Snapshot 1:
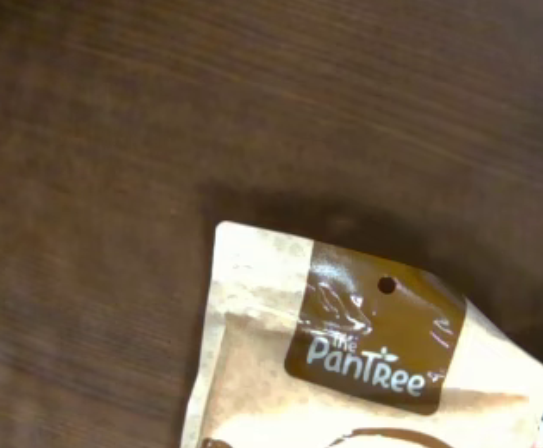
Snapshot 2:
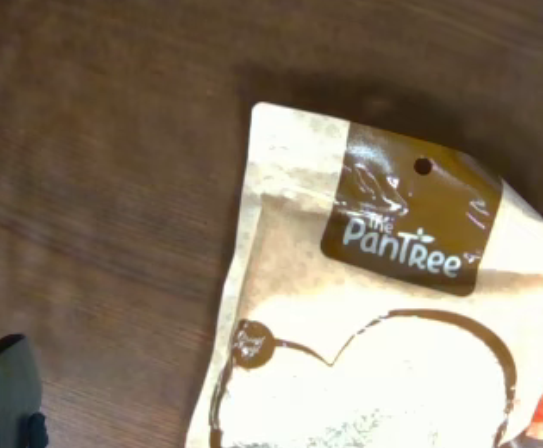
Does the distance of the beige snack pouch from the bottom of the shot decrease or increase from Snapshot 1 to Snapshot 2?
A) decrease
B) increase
B)
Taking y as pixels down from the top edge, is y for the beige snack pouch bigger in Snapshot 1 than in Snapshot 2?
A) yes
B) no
A)
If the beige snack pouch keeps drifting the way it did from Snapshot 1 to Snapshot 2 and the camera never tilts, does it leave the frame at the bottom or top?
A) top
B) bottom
A)
